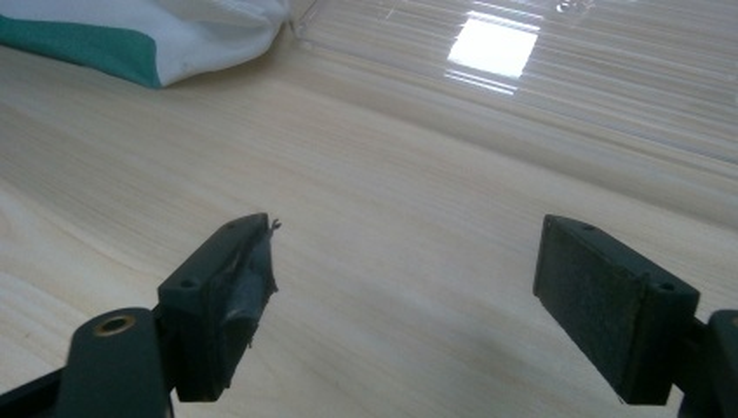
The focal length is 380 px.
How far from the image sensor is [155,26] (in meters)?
0.17

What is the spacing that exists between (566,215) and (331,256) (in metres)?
0.10

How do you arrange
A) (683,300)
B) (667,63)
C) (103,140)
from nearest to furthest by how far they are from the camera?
(683,300) → (103,140) → (667,63)

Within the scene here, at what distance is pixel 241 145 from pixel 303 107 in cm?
3.5

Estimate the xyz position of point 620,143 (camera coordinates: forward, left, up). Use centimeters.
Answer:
(17.1, -11.4, 3.0)

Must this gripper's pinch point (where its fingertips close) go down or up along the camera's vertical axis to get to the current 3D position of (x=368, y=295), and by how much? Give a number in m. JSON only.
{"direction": "down", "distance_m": 0.024}

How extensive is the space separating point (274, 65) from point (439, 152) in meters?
0.10

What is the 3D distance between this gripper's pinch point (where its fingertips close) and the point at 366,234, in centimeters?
3.6

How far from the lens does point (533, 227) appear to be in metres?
0.15

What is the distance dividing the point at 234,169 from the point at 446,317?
10.5 cm

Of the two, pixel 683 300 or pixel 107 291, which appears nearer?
pixel 683 300

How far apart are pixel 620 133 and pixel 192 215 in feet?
0.63

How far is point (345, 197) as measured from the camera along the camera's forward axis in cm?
15.5

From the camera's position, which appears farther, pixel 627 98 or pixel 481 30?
pixel 481 30

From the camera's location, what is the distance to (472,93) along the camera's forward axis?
0.19 metres

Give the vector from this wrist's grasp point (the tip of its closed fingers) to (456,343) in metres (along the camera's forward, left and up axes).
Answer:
(0.014, -0.021, -0.038)

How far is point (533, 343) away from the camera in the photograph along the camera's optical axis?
4.98 inches

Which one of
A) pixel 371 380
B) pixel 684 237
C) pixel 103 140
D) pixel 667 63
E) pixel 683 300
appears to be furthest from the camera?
pixel 667 63

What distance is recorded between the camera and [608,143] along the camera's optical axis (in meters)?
0.17

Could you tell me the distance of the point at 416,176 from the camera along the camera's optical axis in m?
0.16

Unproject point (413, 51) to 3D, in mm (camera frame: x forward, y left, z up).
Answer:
(202, -24, 84)

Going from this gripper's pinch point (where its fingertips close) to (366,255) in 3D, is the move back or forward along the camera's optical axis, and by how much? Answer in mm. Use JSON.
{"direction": "forward", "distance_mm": 30}

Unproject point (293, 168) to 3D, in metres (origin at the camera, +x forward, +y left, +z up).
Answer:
(0.162, 0.032, 0.017)

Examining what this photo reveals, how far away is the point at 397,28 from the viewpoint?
0.21 m

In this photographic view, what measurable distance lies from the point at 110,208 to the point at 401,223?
117 mm

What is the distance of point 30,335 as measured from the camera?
12.7 centimetres

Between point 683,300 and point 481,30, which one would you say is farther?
point 481,30
